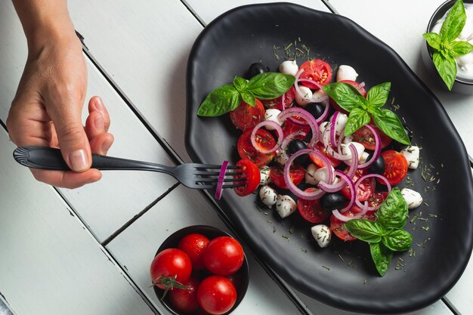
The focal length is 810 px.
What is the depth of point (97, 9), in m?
0.76
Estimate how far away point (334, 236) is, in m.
0.70
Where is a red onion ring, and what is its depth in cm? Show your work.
Location: (295, 187)
Edges: (301, 197), (312, 149)
Span in the image = √((312 - 301)² + (197 - 149)²) = 49 px
Physical span ≈ 4.2 cm
Depth = focal length · physical span / span in the image = 810 · 4.2 / 49 = 69.4 cm
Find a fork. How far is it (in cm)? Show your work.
Location: (108, 164)
Edges: (13, 155), (244, 180)
Span in the image = √((244 - 13)² + (180 - 155)²) = 232 px
Physical span ≈ 17.9 cm
Depth = focal length · physical span / span in the image = 810 · 17.9 / 232 = 62.5 cm
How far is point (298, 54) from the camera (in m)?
0.74
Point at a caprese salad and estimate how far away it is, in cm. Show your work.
Location: (322, 151)
Edges: (236, 77), (411, 239)
Span in the image = √((411 - 236)² + (239 - 77)²) = 238 px
Physical span ≈ 20.7 cm
Depth = focal length · physical span / span in the image = 810 · 20.7 / 238 = 70.4 cm
